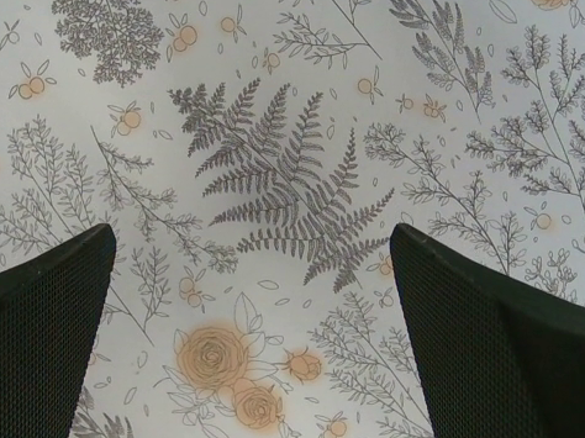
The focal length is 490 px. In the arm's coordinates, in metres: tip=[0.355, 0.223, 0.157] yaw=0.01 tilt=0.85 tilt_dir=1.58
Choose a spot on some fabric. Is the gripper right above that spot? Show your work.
Fabric: at (248, 68)
Spot straight below the gripper: (256, 199)
Error right in the image ≈ -0.005 m
Error up in the image ≈ 0.078 m
Image right, in the arm's axes = (cos(yaw), sin(yaw)) = (cos(0.01), sin(0.01)) = (1.000, 0.010)
Image up, in the arm's axes = (-sin(yaw), cos(yaw)) = (-0.010, 1.000)
Move = error right × image right + error up × image up = -0.005 × (1.000, 0.010) + 0.078 × (-0.010, 1.000) = (-0.006, 0.078) m
Goal = tip + move = (0.355, 0.223) + (-0.006, 0.078) = (0.349, 0.301) m
Length of the move = √((-0.006)² + 0.078²) = 0.078 m
Lined up (within 0.02 m)? 0.078 ≥ 0.02, so no
